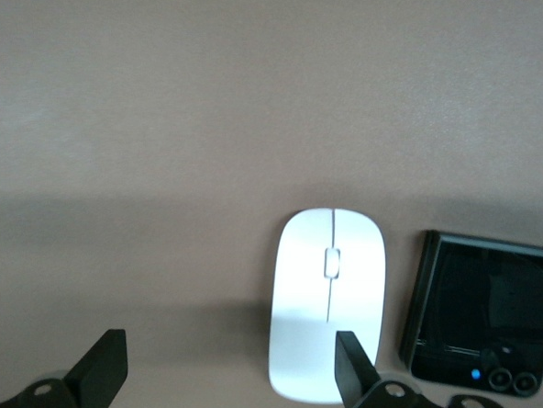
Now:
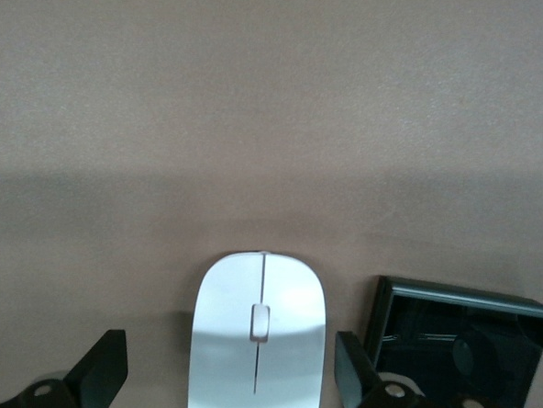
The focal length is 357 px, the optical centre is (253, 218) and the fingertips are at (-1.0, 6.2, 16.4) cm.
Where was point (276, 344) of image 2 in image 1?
[345, 282]
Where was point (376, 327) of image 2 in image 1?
[425, 272]
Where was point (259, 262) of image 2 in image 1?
[329, 214]
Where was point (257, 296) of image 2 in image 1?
[329, 241]
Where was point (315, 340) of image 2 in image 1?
[377, 280]
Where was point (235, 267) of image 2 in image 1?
[310, 218]
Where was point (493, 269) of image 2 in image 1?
[524, 224]
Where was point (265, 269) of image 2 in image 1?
[335, 220]
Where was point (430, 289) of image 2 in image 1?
[471, 238]
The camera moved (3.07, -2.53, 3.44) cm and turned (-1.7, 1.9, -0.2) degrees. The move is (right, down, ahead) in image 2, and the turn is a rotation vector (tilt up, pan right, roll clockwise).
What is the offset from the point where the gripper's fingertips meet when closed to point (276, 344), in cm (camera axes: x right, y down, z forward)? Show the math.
Same point in image 1: (345, 282)
Lens distortion: small
Corrected for the turn = (345, 282) rotated by (1.7, -1.9, 0.2) degrees = (332, 271)
Shift in y = 271 - 344 = -73 px
Pixels from centre = 271 - 218 = 53 px
Depth = (focal length · move down - pixels from centre · move ahead) / shift = (357 · (-2.53) - 53 · 3.44) / (-73) = (-903.21 - 182.32) / (-73) = -1085.53 / (-73) = 14.9 cm
Right of the camera = (x - centre x) · depth / focal length = (276 - 253) · 14.9 / 357 = 1.0 cm
Down from the camera = (y - centre y) · depth / focal length = (344 - 218) · 14.9 / 357 = 5.3 cm
From the fingertips = (right, down, depth) - fingertips = (1.0, 5.3, 14.9) - (-1.0, 6.2, 16.4) = (2.0, -0.9, -1.5) cm
Between the fingers? maybe
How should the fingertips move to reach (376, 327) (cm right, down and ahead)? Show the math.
Same point in image 1: (425, 272)
Lens distortion: small
Corrected for the turn = (425, 272) rotated by (1.7, -1.9, 0.2) degrees = (410, 261)
Shift in y = 261 - 327 = -66 px
Pixels from centre = 261 - 218 = 43 px
Depth = (focal length · move down - pixels from centre · move ahead) / shift = (357 · (-2.53) - 43 · 3.44) / (-66) = (-903.21 - 147.92) / (-66) = -1051.13 / (-66) = 15.9 cm
Right of the camera = (x - centre x) · depth / focal length = (376 - 253) · 15.9 / 357 = 5.5 cm
Down from the camera = (y - centre y) · depth / focal length = (327 - 218) · 15.9 / 357 = 4.9 cm
From the fingertips = (right, down, depth) - fingertips = (5.5, 4.9, 15.9) - (-1.0, 6.2, 16.4) = (6.5, -1.3, -0.5) cm
Between the fingers? no
